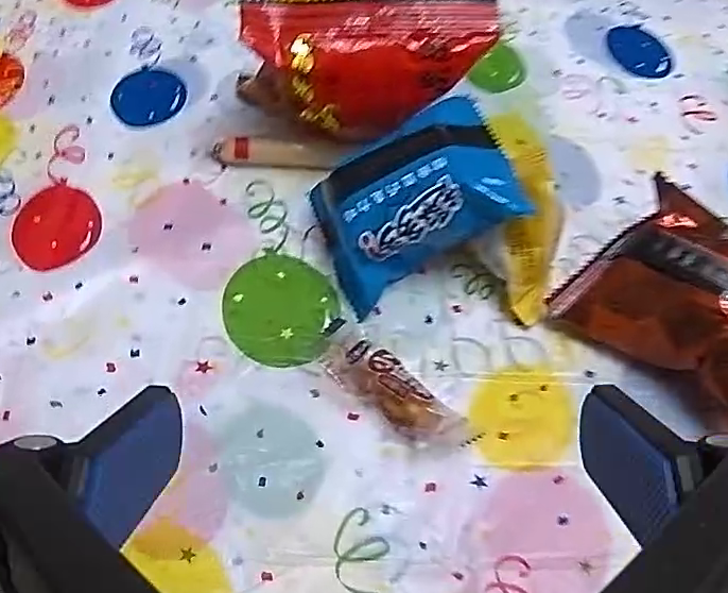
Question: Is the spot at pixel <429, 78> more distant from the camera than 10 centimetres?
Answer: Yes

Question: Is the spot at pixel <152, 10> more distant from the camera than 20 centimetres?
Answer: Yes

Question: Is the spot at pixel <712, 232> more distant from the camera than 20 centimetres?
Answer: Yes

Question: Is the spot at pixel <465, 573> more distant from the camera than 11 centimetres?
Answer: Yes

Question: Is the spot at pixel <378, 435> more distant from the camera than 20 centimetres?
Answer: Yes

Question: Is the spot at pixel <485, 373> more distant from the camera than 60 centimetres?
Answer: No

